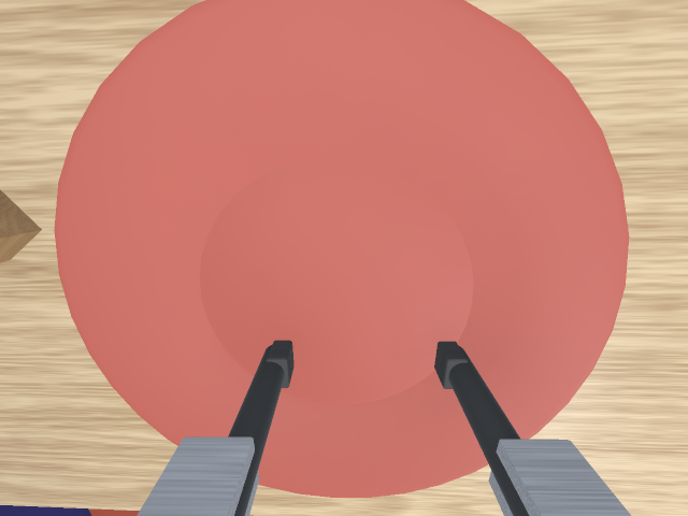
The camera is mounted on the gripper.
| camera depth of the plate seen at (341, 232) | 12.9 cm |
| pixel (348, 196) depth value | 12.3 cm |
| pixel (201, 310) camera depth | 14.6 cm |
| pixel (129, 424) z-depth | 18.5 cm |
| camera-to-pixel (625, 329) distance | 14.4 cm |
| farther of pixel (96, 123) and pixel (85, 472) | pixel (85, 472) |
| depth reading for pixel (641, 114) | 11.1 cm |
